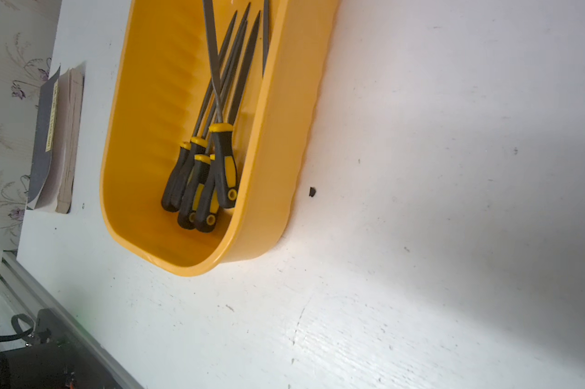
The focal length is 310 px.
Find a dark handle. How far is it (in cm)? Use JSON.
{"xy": [222, 130], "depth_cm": 24.0}
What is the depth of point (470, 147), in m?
0.169
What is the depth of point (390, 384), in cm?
18.4
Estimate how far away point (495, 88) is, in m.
0.164
